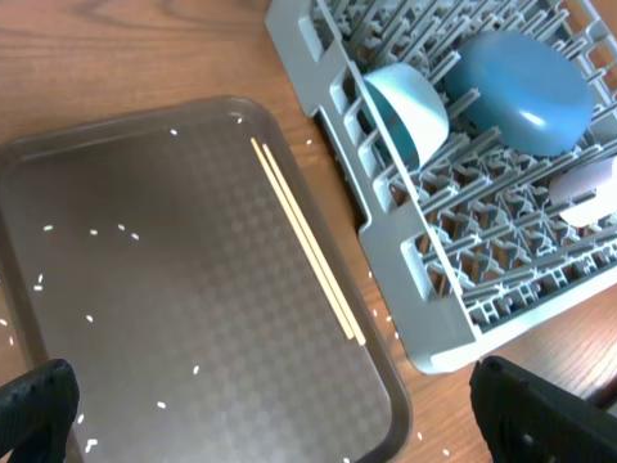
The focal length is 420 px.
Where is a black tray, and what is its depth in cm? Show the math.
Pixel: (199, 295)
Edges: (29, 358), (340, 254)
Size in the image = √((340 − 29)² + (358 − 254)²) = 328 px
Actual size ≈ 30.2 cm
Distance from the camera = focal length × actual size / size in the image = 420 × 30.2 / 328 = 38.7 cm
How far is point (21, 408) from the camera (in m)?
0.07
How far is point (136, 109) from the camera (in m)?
0.44
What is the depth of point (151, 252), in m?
0.40
